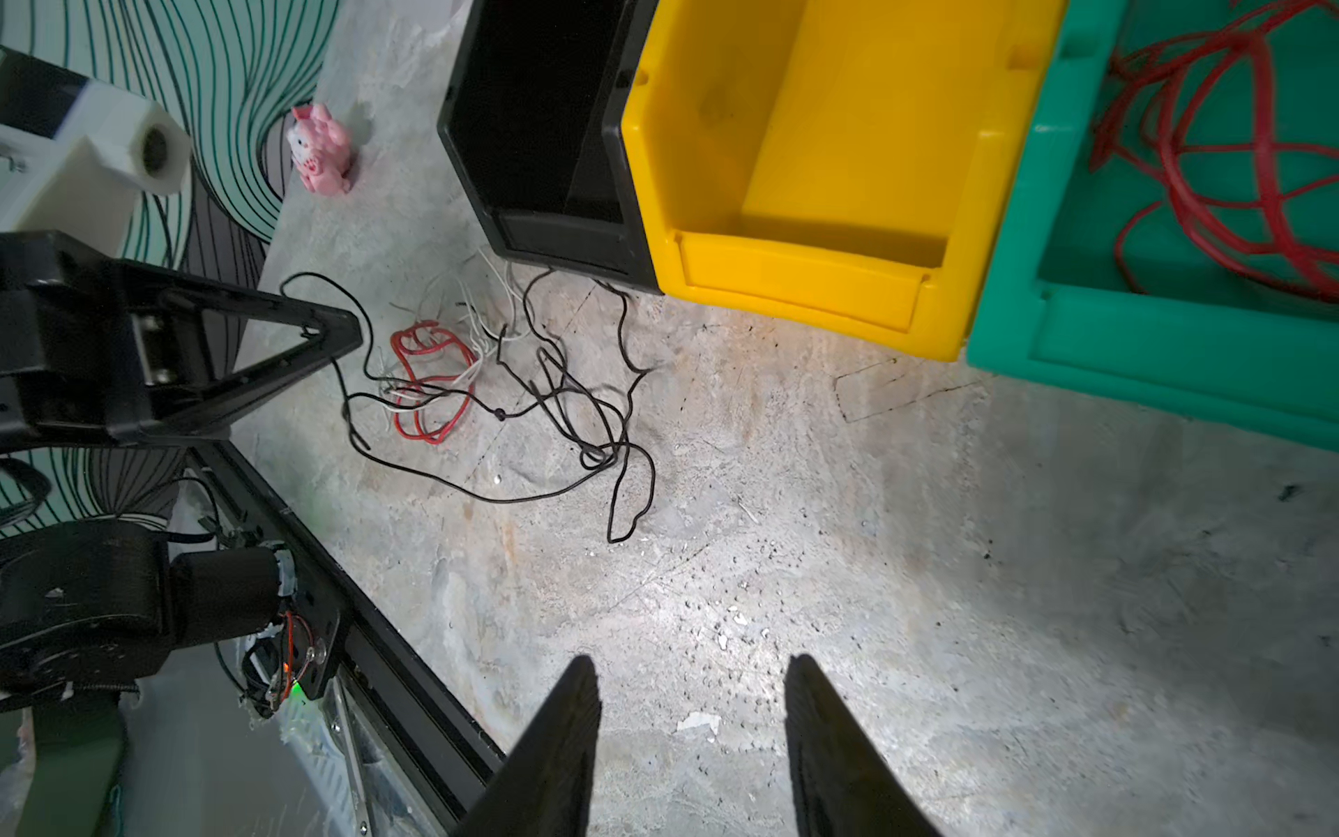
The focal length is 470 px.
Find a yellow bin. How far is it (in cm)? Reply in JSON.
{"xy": [825, 126], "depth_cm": 20.8}
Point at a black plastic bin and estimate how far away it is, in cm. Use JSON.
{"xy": [546, 62], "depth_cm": 25.1}
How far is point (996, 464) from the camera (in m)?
0.165
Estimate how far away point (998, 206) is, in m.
0.116
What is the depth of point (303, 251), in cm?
46.4
